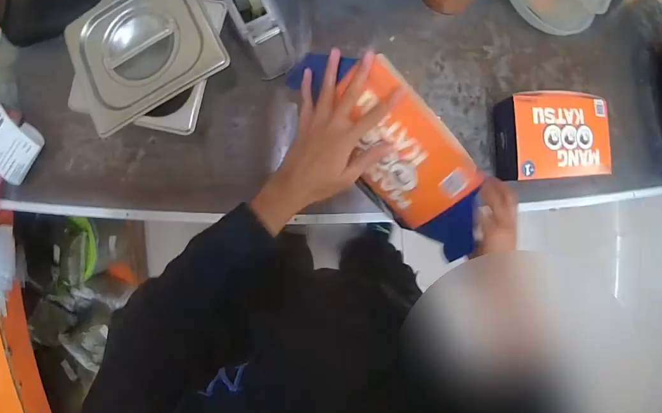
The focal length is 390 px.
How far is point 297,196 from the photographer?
400 mm

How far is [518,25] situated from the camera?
510 millimetres

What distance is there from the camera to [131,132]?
487mm

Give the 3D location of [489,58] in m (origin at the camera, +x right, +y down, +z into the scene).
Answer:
(0.234, -0.208, 0.507)

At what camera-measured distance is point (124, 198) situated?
496 mm

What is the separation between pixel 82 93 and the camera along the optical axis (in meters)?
0.385

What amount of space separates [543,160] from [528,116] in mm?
60

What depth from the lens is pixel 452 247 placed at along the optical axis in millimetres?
422

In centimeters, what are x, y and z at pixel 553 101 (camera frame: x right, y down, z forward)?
(29.8, -12.8, 44.8)

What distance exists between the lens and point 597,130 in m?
0.453

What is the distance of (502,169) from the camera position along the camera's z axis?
49.1 centimetres

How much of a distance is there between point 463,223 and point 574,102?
0.850 ft

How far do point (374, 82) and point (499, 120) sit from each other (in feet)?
0.731

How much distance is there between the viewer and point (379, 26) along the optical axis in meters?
0.498

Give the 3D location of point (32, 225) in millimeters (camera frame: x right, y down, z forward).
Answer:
(-826, 93, 863)

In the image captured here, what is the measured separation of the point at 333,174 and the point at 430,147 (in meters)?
0.103
